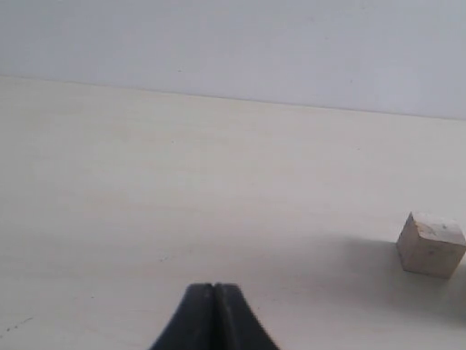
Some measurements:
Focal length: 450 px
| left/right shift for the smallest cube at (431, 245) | right: 18.1cm |
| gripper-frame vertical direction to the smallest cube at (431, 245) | down |
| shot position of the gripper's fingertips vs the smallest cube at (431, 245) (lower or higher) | lower |
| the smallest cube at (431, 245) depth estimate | 37.8cm |
